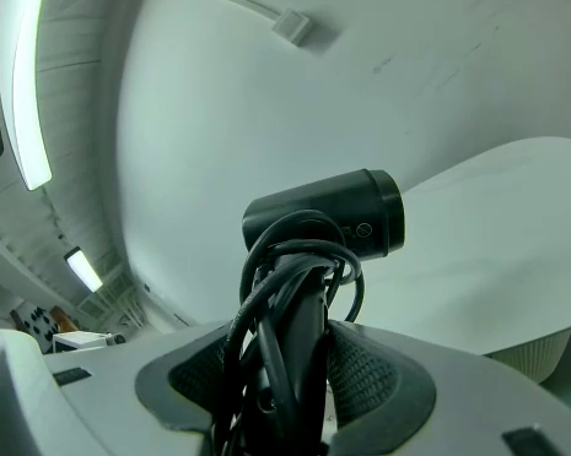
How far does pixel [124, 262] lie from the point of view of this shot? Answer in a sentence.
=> I'd say 253.7 centimetres.
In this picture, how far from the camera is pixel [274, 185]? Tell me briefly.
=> About 73.0 centimetres from the camera.
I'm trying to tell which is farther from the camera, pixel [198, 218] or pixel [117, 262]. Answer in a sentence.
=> Pixel [117, 262] is the farther one.
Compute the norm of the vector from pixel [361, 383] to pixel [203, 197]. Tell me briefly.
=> 101.0 centimetres or so.
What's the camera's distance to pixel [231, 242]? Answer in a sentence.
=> I'd estimate 103.5 centimetres.
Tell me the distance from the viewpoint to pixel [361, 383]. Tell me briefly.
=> 6.5 centimetres.
